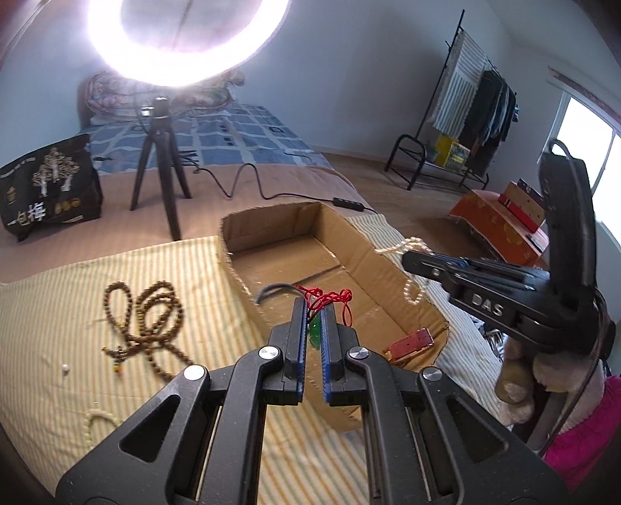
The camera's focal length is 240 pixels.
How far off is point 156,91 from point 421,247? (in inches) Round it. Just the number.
44
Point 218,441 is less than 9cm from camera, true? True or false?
true
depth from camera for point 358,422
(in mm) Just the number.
135
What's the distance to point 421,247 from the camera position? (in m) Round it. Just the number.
0.19
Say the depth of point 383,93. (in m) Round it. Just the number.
1.62
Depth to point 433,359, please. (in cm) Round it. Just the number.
19
